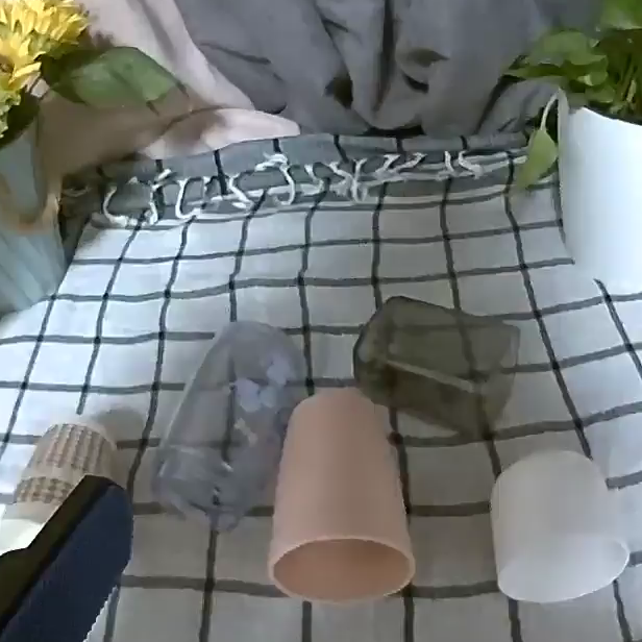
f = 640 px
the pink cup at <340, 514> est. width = 0.066 m
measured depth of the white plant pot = 0.430 m
